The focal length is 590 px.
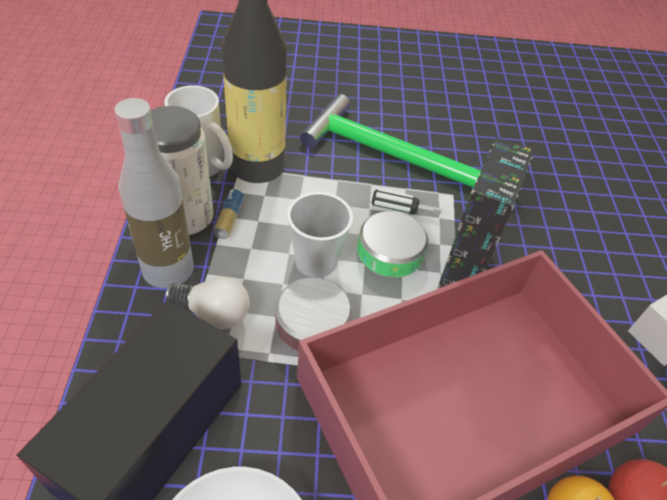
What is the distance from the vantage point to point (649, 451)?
0.599 m

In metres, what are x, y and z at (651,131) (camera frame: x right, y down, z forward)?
(0.516, -0.193, 0.954)

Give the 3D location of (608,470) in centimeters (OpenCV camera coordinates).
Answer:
(27.3, 21.9, 58.3)

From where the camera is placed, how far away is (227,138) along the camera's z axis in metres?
0.741

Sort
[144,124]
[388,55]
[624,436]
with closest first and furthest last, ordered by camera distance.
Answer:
[144,124] → [624,436] → [388,55]

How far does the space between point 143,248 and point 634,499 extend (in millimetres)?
531

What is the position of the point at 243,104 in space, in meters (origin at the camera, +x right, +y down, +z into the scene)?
(-0.108, -0.175, 0.707)

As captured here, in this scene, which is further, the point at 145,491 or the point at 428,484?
the point at 428,484

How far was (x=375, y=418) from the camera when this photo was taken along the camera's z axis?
0.596 metres

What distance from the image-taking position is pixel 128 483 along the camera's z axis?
0.468 m

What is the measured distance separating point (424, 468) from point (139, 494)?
262 millimetres

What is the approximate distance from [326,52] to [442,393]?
0.656 metres

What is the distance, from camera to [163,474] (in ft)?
1.728

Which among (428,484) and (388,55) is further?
(388,55)

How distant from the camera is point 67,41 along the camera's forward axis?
2.509 meters

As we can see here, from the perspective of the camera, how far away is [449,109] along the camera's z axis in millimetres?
950

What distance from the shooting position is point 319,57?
3.343ft

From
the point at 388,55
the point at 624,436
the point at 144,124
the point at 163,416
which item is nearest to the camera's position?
the point at 163,416

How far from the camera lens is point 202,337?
53.9 centimetres

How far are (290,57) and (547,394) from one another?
27.07 inches

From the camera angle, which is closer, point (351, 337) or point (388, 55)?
point (351, 337)

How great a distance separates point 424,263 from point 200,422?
33.5 cm

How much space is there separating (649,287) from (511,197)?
0.295 meters
